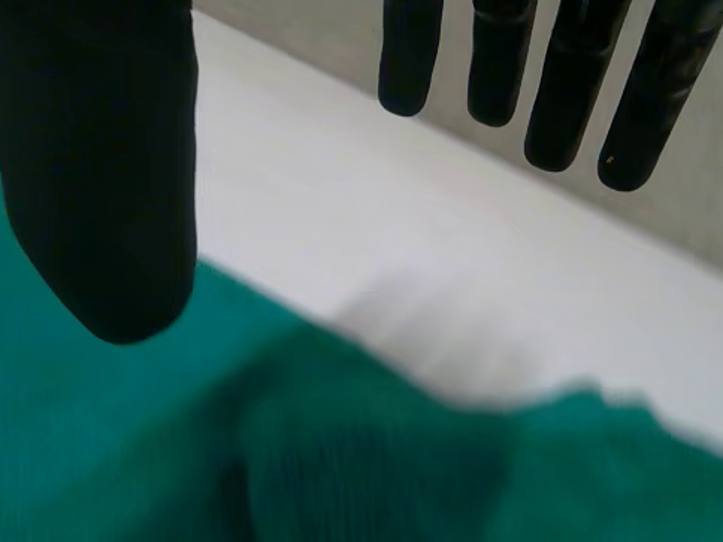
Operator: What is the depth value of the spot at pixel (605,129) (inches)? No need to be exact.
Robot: about 22 in
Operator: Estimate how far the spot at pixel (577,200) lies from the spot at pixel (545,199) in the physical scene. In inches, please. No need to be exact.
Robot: about 2 in
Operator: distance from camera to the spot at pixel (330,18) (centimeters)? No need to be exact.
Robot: about 64 cm
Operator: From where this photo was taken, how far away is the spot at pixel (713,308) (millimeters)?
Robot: about 479 mm
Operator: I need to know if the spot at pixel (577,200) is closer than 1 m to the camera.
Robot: yes
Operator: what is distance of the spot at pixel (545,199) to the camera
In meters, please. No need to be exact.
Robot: about 0.55 m
